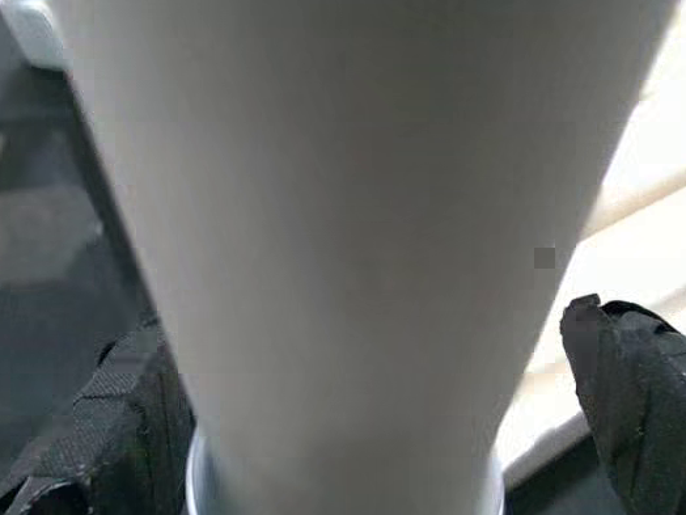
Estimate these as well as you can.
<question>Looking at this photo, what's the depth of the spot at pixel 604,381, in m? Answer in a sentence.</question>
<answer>The spot at pixel 604,381 appears at a camera distance of 0.084m.</answer>
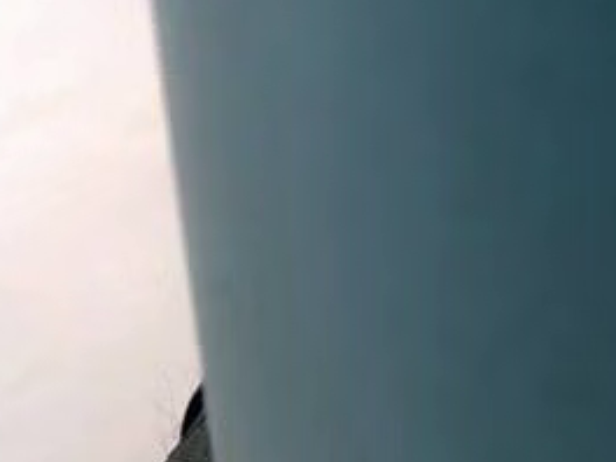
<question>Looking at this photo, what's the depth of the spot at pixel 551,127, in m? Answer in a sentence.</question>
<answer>The spot at pixel 551,127 appears at a camera distance of 0.041m.</answer>
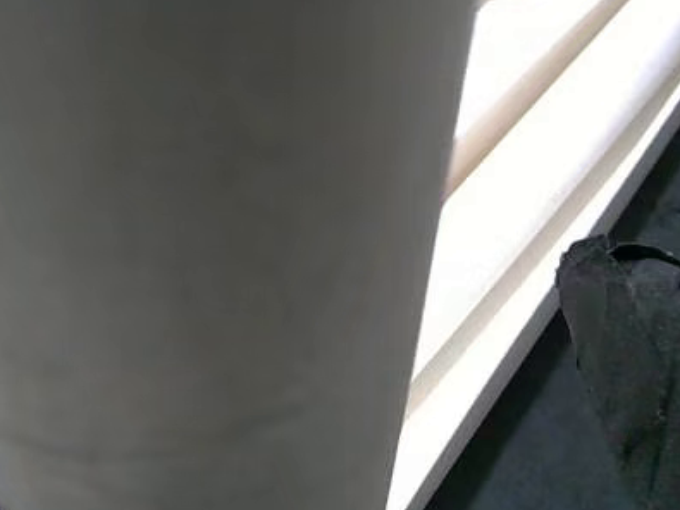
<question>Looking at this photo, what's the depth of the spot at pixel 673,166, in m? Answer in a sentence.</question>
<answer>The spot at pixel 673,166 appears at a camera distance of 0.285m.</answer>
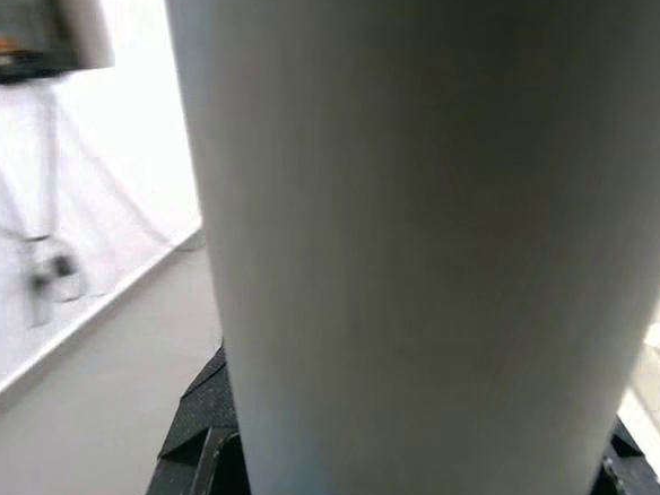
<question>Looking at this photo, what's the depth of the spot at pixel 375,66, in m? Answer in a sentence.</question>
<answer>The spot at pixel 375,66 appears at a camera distance of 0.038m.</answer>
